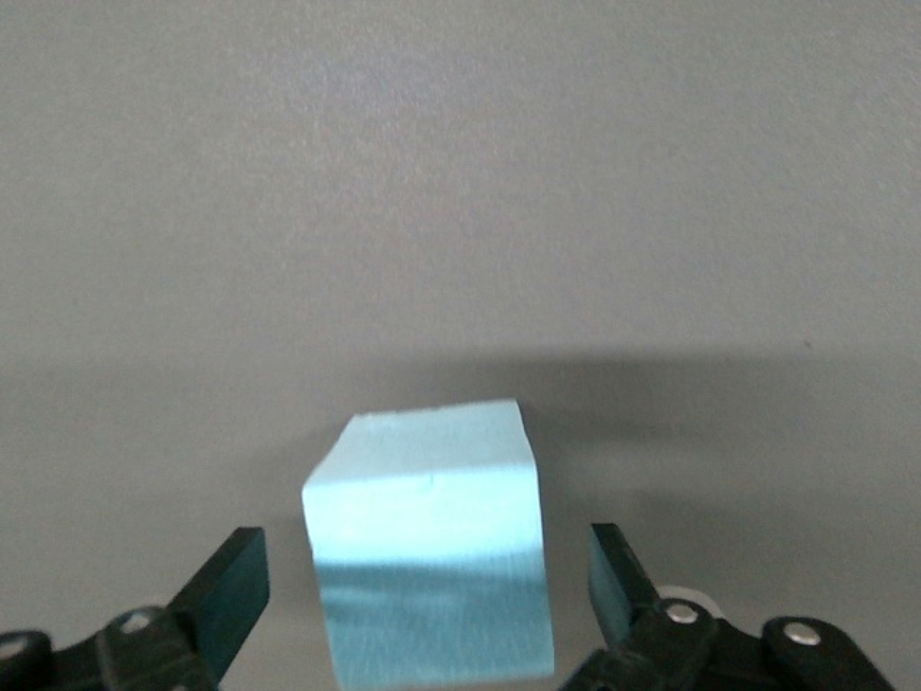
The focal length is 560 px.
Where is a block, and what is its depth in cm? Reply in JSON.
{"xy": [429, 560], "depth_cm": 13.6}
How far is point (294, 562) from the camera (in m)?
0.20
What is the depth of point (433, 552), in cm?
13.6
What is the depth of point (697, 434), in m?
0.19
